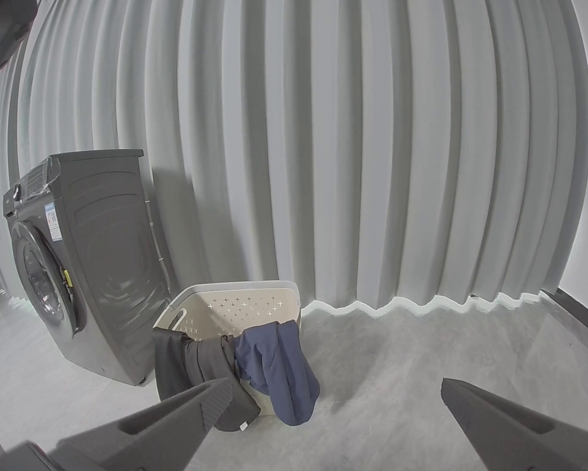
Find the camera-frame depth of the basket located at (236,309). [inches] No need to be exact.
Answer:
28
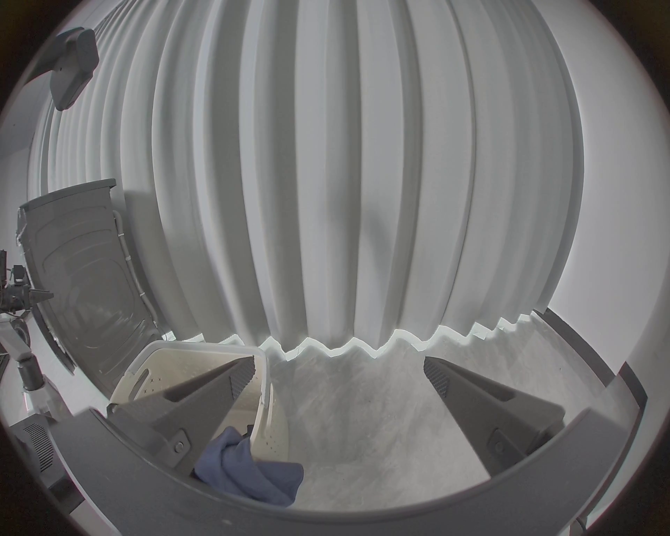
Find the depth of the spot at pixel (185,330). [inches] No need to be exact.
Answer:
29
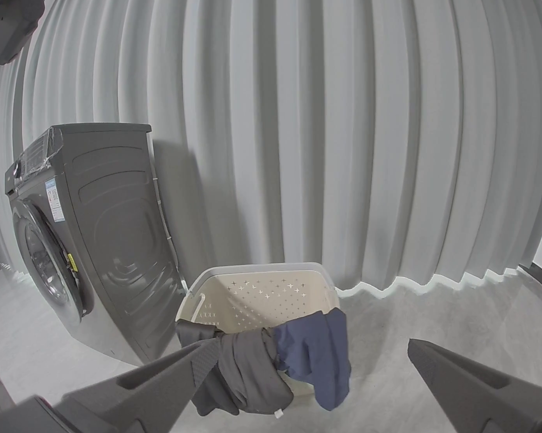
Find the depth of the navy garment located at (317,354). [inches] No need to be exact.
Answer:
13
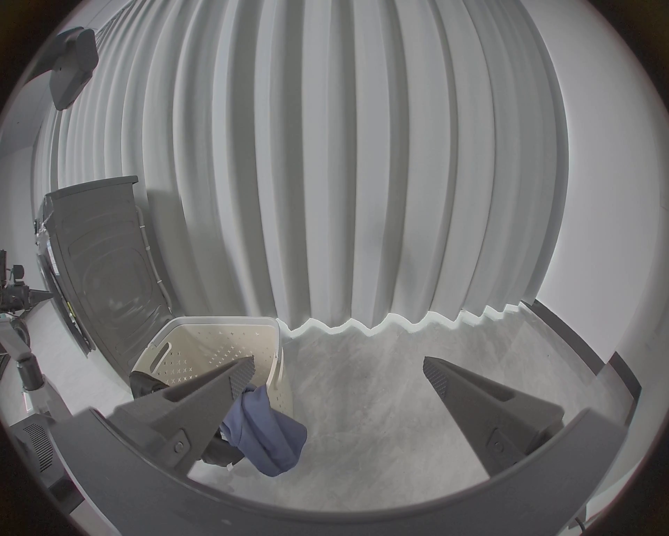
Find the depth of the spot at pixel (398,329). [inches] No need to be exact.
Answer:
35
